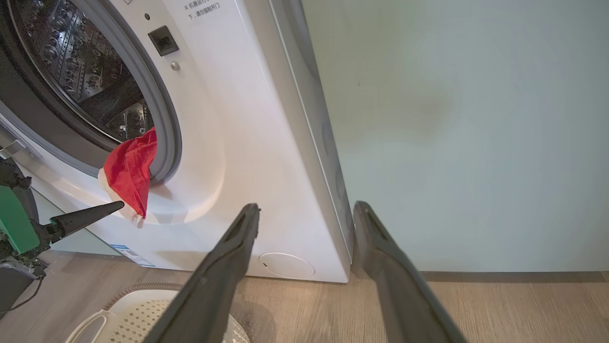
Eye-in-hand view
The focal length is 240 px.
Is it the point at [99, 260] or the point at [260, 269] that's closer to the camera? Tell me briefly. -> Going with the point at [260, 269].
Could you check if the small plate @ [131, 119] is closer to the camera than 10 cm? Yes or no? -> I'd need a view that shows the small plate, and this one doesn't.
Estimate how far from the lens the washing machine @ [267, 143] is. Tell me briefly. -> Somewhere near 24.7 cm.
